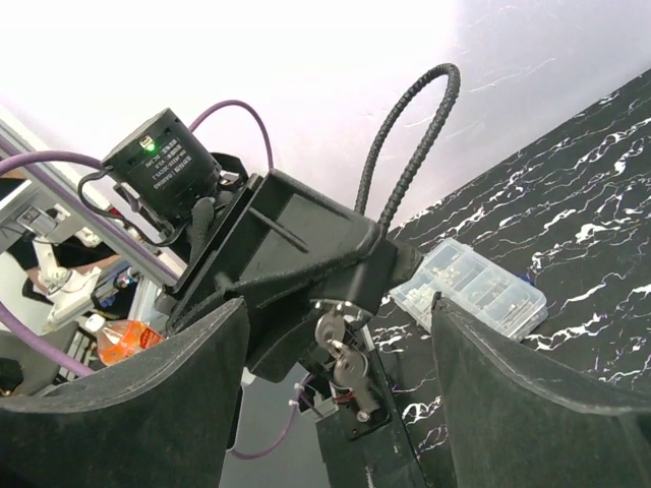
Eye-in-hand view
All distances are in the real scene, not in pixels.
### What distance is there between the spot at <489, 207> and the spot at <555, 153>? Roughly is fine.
Around 6 in

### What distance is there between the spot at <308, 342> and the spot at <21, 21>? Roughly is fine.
Around 27 in

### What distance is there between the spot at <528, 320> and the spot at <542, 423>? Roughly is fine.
Around 21 in

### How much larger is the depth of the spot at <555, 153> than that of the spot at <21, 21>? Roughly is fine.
Around 5 in

